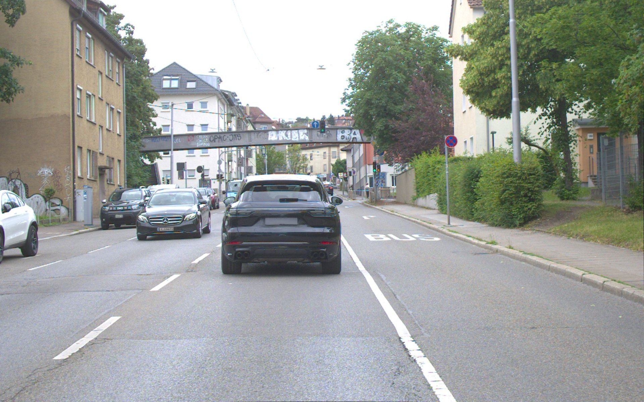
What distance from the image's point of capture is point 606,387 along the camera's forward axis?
8.61 m

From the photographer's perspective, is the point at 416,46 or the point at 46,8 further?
the point at 416,46

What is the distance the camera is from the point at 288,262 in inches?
707

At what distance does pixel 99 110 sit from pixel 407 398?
50.4m

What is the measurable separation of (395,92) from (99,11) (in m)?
21.1

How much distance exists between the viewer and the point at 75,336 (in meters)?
11.7

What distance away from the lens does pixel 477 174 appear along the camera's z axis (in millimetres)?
40079

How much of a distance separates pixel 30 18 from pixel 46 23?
741mm

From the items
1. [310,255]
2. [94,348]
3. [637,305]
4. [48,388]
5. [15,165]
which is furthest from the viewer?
[15,165]

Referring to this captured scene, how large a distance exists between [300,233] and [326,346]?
22.9 feet

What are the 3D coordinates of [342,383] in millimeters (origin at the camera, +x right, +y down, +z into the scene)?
(176, 1442, 8941)

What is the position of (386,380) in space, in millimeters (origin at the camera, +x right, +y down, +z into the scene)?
(524, 1434, 9055)

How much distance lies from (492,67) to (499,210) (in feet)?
29.0

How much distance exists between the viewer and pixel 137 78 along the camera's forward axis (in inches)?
2810

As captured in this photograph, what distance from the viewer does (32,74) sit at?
51995 mm

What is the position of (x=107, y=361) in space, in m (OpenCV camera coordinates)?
(-1.88, 1.45, 10.16)

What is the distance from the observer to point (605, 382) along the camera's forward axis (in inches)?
343

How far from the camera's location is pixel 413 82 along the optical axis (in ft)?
249

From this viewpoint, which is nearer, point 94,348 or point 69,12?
point 94,348

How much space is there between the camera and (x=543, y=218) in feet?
108

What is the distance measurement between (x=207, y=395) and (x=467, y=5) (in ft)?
192

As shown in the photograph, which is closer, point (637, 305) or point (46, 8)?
point (637, 305)

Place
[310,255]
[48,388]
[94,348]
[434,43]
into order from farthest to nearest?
[434,43] → [310,255] → [94,348] → [48,388]
